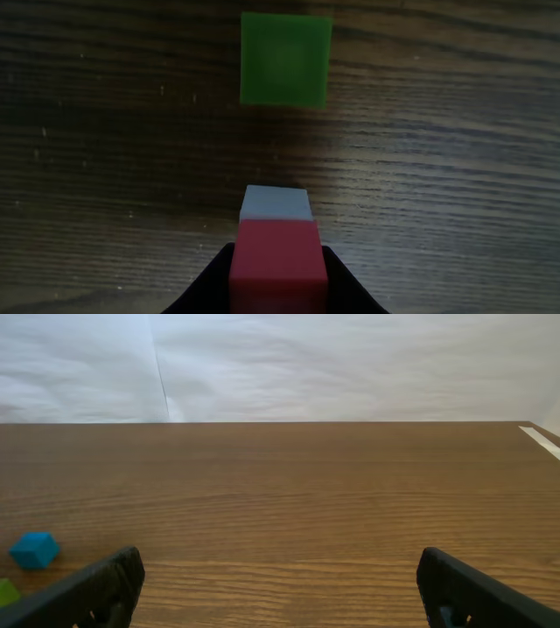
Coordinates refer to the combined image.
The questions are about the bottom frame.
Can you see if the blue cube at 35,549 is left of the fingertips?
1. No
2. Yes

2

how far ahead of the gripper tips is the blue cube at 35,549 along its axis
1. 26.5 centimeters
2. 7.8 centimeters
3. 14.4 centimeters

3

